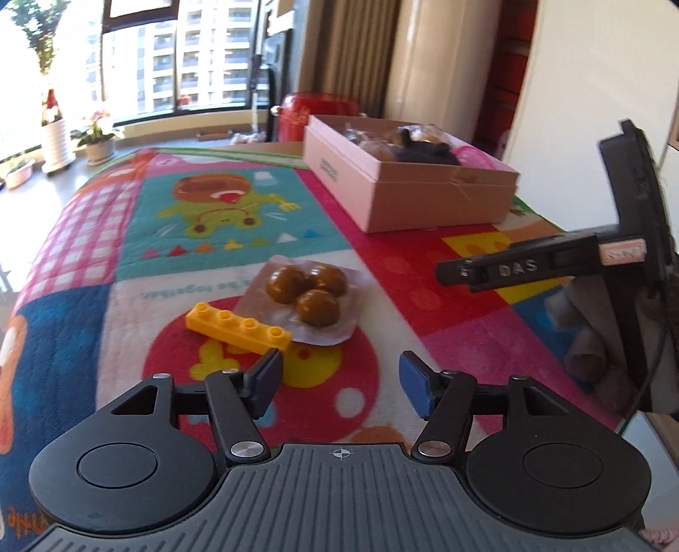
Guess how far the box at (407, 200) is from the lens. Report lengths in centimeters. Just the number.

28.3

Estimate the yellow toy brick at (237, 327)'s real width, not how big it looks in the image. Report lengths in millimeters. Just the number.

18

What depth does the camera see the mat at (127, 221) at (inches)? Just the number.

10.2

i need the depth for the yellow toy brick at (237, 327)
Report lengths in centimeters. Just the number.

17.2

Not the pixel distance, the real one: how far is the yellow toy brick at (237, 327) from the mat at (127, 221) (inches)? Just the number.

7.7

